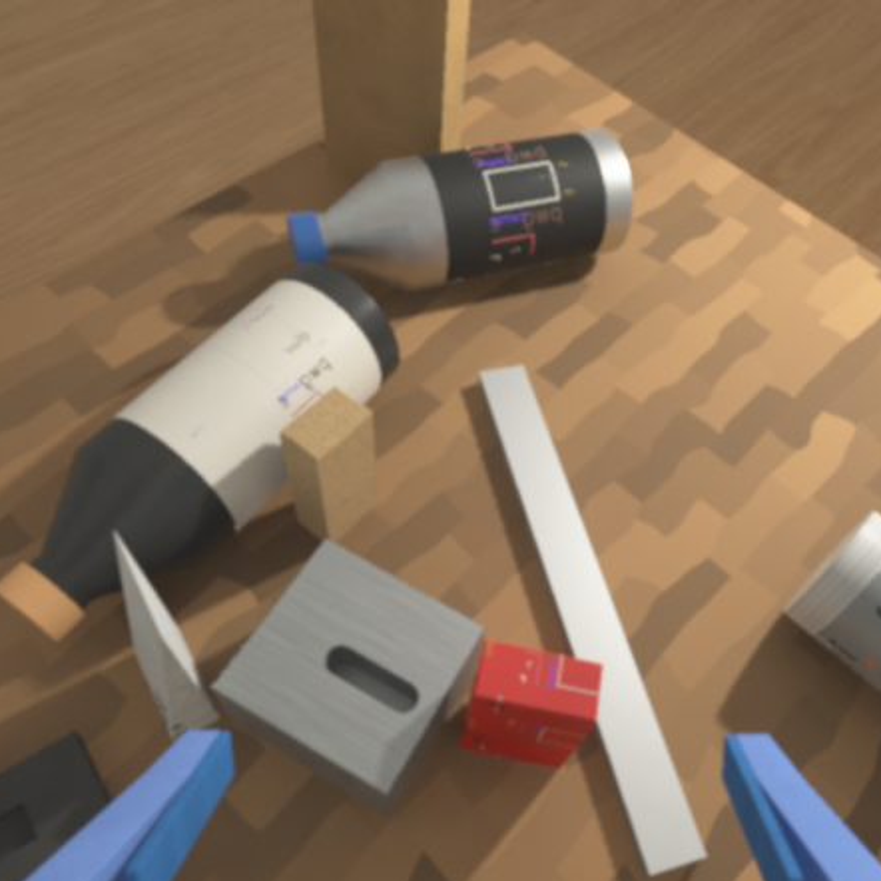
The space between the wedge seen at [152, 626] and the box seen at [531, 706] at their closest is 9.5cm.
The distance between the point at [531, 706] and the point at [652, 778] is 8.6cm.
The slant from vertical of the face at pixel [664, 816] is 90 degrees.
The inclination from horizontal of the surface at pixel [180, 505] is 46 degrees.
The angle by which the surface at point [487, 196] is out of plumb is 56 degrees.
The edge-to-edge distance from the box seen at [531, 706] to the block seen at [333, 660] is 0.4cm.
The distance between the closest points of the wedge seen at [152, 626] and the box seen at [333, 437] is 6.8cm.
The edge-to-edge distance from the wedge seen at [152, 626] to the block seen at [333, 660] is 0.6cm.
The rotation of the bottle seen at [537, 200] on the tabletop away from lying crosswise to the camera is 18 degrees.
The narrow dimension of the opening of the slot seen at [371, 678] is 1.1cm.
